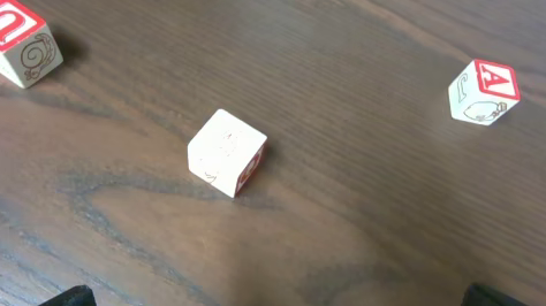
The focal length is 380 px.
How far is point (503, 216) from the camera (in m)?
0.233
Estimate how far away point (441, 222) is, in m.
0.224
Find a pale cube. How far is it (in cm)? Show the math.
Position in the image: (482, 91)
Endpoints: (478, 124), (490, 63)
Span in pixels = √((490 − 478)² + (124 − 63)²) = 62 px
Physical span ≈ 4.1 cm
Depth = focal length × physical span ÷ span in pixels = 380 × 4.1 ÷ 62 = 25.1 cm
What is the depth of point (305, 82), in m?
0.253
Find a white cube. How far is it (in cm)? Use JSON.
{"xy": [8, 33], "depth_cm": 19.4}
